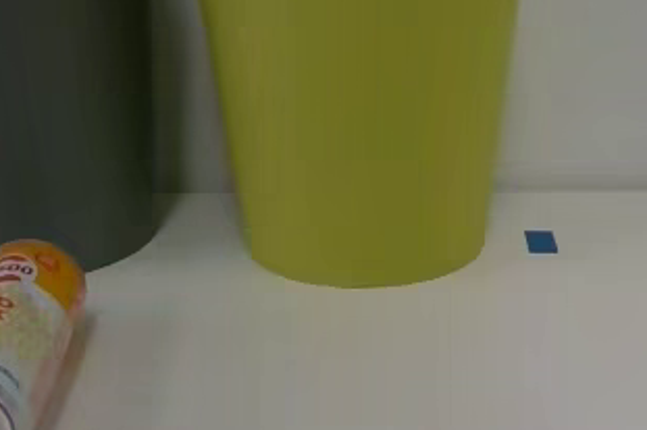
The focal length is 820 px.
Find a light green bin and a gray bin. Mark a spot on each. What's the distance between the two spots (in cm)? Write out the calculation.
Light green bin: pixel (363, 40), depth ≈ 40.4 cm
Gray bin: pixel (19, 32), depth ≈ 41.8 cm
Offset in the image plane ≈ 17.8 cm
Depth offset = 41.8 − 40.4 = 1.4 cm
Distance = √(offset in the image plane² + depth offset²) = √(17.8² + 1.4²) = 17.9 cm
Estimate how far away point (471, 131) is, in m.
0.458
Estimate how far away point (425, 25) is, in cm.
40.7
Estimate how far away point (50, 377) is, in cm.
35.3
